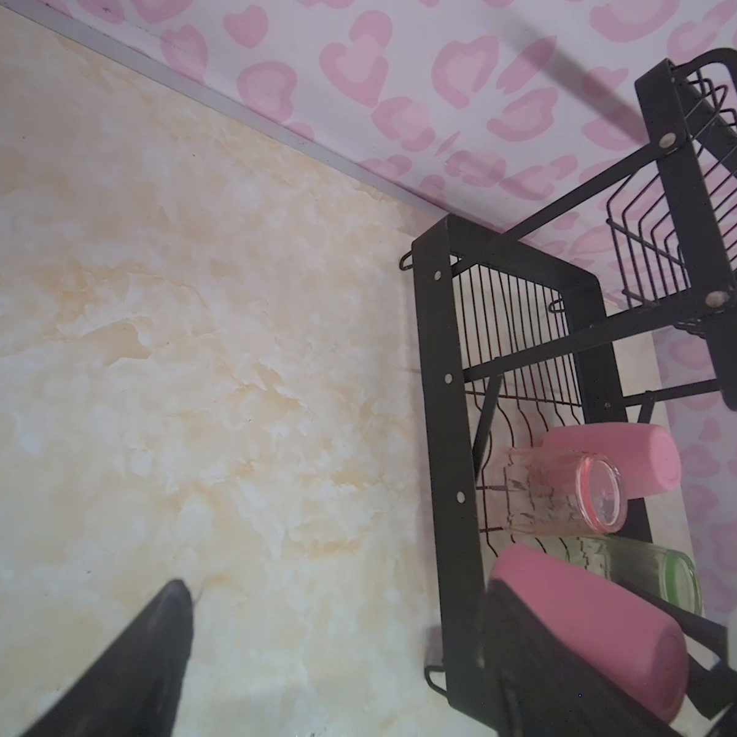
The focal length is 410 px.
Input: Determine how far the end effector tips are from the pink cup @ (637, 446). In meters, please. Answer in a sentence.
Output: The distance separating the pink cup @ (637, 446) from the fingertips is 0.416m.
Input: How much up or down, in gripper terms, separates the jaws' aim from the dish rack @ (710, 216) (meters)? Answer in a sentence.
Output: In the wrist camera image, the vertical offset of the dish rack from the gripper's pointing line is 0.057m up.
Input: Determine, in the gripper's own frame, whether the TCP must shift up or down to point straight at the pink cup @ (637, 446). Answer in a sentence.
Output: To aim directly at the pink cup @ (637, 446), the end effector must shift, in its own frame, down.
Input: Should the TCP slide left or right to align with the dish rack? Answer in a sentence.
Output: To grasp the dish rack, the jaws have to slide right.
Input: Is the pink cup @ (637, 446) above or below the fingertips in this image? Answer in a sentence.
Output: In the image, the pink cup @ (637, 446) is above the fingertips.
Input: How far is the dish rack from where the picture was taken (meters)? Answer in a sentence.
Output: The camera depth at the dish rack is 0.225m.
